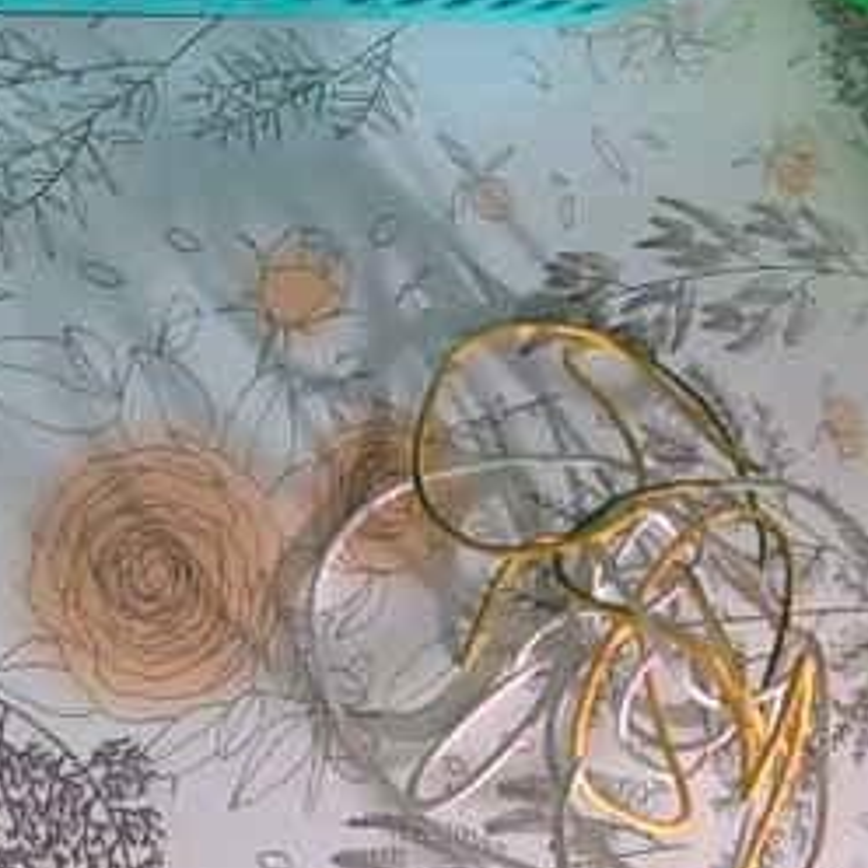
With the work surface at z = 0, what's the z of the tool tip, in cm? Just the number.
12.2

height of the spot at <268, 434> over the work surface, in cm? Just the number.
0.0

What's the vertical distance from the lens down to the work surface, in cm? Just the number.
20.2

